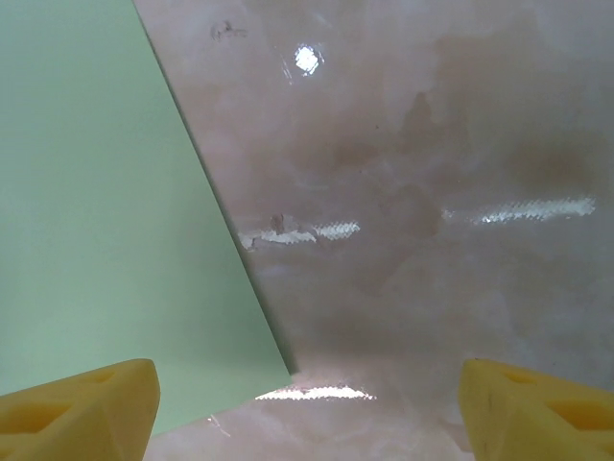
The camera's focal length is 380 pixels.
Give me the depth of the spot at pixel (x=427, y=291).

approx. 120 millimetres

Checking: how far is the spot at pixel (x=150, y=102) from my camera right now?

approx. 140 millimetres

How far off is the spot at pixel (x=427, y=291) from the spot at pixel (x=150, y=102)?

approx. 120 millimetres

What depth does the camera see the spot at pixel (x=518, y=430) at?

approx. 69 millimetres

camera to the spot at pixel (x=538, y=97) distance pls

approx. 112 millimetres

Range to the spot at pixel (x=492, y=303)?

approx. 116 millimetres

